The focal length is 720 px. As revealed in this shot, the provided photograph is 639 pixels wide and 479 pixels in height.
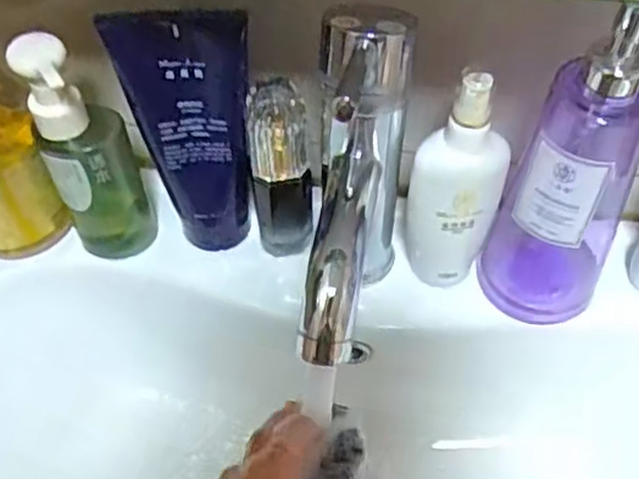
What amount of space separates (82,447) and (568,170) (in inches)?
14.43

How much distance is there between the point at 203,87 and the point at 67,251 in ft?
0.60

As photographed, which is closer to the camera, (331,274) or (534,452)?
(331,274)

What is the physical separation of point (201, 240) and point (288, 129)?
0.12 metres

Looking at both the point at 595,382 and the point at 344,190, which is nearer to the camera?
the point at 344,190

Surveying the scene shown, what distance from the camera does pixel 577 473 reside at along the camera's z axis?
0.48 meters

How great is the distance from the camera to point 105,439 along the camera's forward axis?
1.660 ft

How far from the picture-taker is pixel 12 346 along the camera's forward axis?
481 mm

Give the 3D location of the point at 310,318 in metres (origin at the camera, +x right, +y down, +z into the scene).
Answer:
(-0.004, 0.038, 0.344)

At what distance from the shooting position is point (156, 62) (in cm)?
37.3

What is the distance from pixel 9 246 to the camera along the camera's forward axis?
463mm

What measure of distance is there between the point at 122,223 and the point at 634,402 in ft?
1.18

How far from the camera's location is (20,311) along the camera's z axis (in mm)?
485

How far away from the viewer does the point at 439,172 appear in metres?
0.39

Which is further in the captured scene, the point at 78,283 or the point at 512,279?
the point at 78,283

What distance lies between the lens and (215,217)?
46.3cm

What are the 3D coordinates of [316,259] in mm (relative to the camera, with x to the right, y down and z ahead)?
(-1, 9, 349)

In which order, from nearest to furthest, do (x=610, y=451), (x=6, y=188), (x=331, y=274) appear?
(x=331, y=274) → (x=6, y=188) → (x=610, y=451)

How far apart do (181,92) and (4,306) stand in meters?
0.20

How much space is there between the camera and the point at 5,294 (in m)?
0.48

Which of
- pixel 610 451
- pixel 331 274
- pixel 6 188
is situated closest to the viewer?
pixel 331 274

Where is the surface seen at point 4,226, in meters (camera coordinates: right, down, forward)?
(-0.191, -0.008, 0.446)

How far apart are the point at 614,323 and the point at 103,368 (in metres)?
0.36
